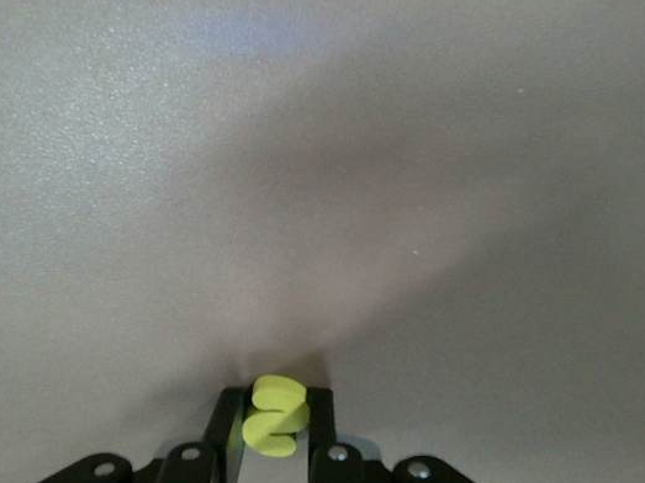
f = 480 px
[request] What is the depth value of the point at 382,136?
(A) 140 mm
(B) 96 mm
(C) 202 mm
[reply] A
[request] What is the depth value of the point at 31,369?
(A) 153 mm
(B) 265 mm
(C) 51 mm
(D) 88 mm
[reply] A
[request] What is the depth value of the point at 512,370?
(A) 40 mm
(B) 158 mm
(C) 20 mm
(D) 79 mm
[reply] B
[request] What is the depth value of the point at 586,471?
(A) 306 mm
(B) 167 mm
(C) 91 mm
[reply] B
